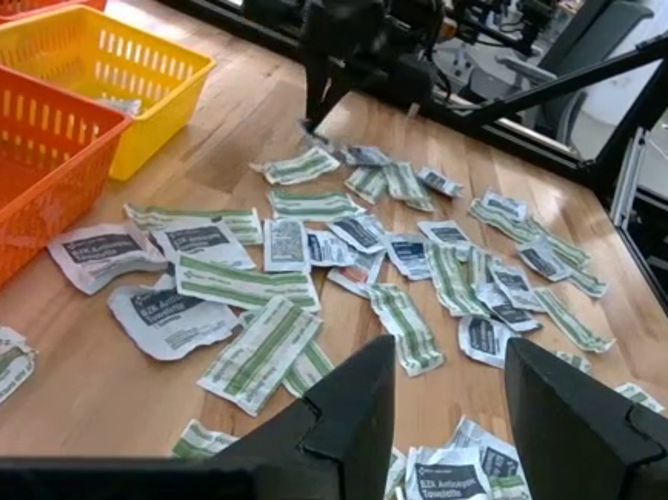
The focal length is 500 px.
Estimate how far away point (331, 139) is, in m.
0.55
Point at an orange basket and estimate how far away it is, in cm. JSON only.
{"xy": [13, 139], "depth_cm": 30.9}
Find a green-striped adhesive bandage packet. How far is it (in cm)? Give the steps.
Location: (242, 377)
Endpoints: (239, 337), (285, 372)
Size in the image = √((285 - 239)² + (372 - 337)²) = 58 px
Real size ≈ 3.4 cm
Depth = focal length · real size / size in the image = 500 · 3.4 / 58 = 29.3 cm
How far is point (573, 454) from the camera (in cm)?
7.3
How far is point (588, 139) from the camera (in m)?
3.31
